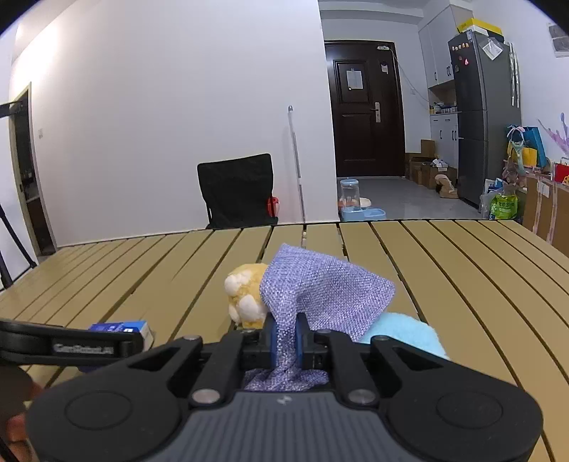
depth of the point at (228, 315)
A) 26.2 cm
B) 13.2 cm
A
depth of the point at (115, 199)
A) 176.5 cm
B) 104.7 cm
A
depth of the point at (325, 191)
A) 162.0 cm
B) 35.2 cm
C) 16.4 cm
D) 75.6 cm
A
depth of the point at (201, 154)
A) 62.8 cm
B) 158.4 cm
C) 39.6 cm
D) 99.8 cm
B
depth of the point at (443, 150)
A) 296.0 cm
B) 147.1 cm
A
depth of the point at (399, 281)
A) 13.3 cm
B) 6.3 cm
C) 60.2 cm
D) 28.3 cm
D
